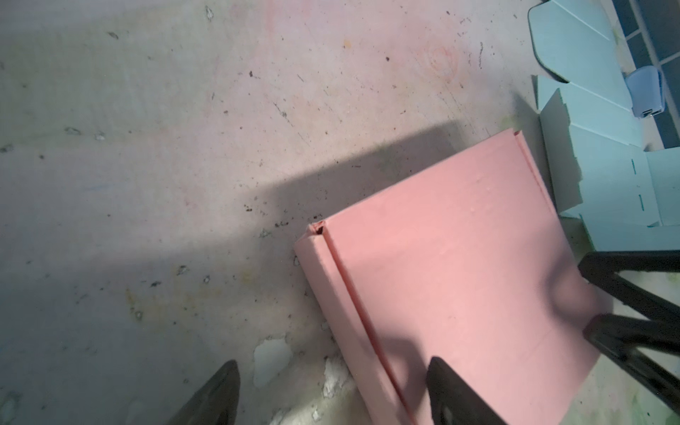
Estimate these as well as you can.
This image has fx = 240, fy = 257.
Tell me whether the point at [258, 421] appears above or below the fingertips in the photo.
Below
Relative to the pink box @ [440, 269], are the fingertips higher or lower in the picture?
Lower
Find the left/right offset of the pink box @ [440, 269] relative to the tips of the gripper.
Right: 5 centimetres
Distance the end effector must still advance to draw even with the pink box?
Roughly 3 centimetres
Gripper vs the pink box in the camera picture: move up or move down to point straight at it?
Up
